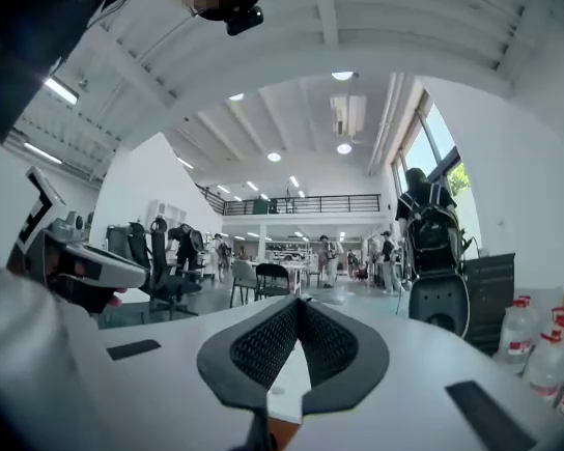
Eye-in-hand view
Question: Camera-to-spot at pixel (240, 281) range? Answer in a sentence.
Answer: By my estimate, the spot at pixel (240, 281) is 7.8 ft from the camera.

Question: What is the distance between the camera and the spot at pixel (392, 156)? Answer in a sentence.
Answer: The camera is separated from the spot at pixel (392, 156) by 14.3 ft.

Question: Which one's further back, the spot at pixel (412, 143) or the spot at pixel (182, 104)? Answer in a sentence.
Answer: As for the spot at pixel (412, 143) and the spot at pixel (182, 104), the farther away is the spot at pixel (412, 143).

